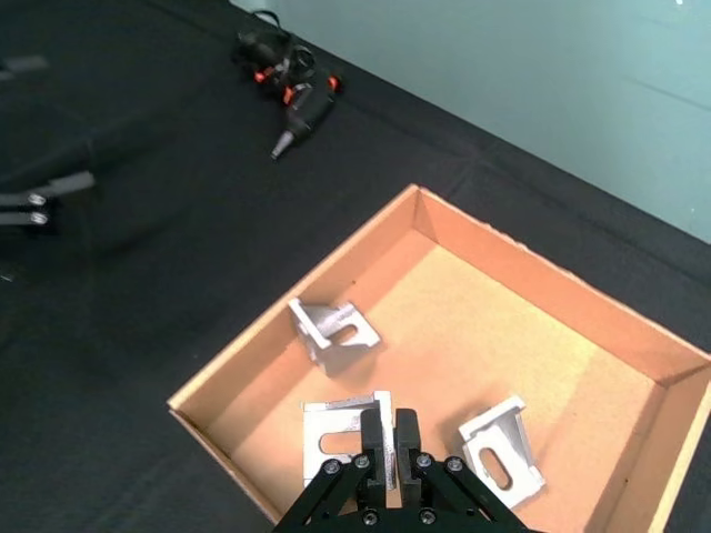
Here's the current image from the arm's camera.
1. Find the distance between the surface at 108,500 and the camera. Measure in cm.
22.1cm
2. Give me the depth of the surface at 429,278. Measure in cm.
30.0cm
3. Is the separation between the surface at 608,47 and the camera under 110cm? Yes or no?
yes
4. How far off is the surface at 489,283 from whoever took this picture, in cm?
29.8cm
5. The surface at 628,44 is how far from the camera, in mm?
516mm
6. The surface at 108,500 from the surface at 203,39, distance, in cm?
45.9cm
